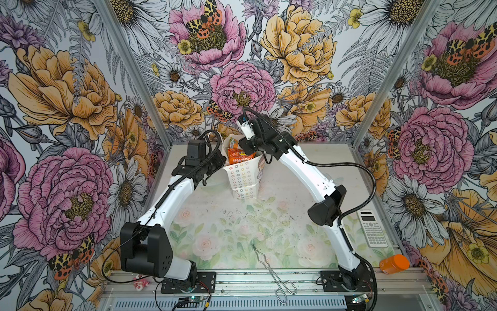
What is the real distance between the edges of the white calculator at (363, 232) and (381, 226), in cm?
8.9
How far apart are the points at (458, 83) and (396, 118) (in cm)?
28.5
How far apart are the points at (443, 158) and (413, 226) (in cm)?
31.4
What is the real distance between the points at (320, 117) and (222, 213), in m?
0.760
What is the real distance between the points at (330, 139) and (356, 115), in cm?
20.7
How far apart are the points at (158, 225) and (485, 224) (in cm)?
90.8
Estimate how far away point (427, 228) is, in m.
0.770
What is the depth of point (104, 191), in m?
0.745
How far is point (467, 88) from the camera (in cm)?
62.2
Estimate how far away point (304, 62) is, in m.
0.902
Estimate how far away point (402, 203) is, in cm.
89.3
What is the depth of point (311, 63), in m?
0.905
